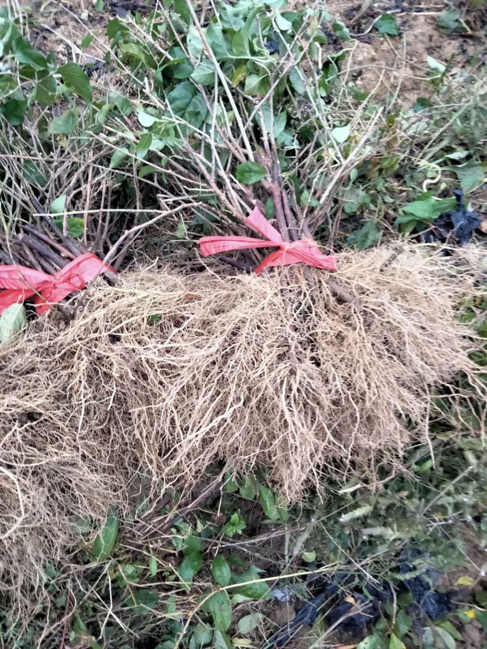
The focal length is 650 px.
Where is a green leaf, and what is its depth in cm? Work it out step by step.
Position in the image: (425, 209)
Endpoints: (395, 219), (456, 201)
Size in the image = sqrt((456 - 395)**2 + (219 - 201)**2) = 64 px
True size ~ 8.6 cm
Distance from the camera = focal length * true size / size in the image = 650 * 8.6 / 64 = 87.3 cm
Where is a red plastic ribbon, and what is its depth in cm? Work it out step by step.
Position in the image: (273, 239)
Endpoints: (203, 237), (335, 259)
Size in the image = sqrt((335 - 203)**2 + (259 - 237)**2) = 134 px
True size ~ 15.8 cm
Distance from the camera = focal length * true size / size in the image = 650 * 15.8 / 134 = 76.6 cm
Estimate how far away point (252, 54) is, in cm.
79.5
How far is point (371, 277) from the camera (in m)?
0.766
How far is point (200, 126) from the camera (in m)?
0.844
